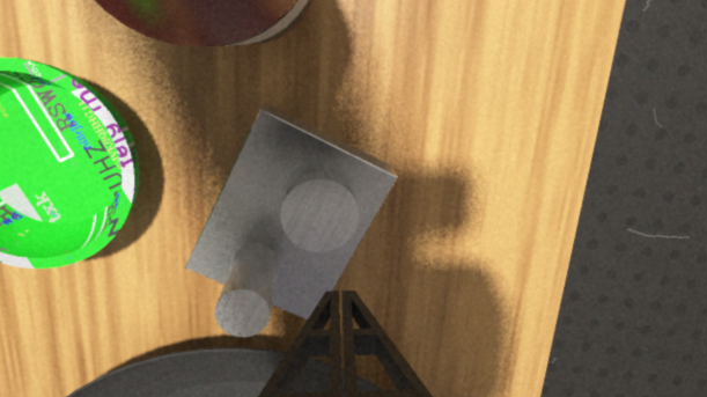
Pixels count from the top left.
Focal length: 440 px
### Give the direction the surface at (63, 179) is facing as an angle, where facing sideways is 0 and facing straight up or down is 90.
approximately 90°

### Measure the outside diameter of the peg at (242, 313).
approximately 2 cm

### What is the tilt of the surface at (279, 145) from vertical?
approximately 90°

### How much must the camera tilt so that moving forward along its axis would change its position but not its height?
approximately 69°

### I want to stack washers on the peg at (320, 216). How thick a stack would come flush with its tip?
approximately 1 cm

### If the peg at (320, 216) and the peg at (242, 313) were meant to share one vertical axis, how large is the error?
approximately 4 cm

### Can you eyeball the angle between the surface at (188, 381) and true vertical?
approximately 70°

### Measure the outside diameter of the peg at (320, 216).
approximately 3 cm

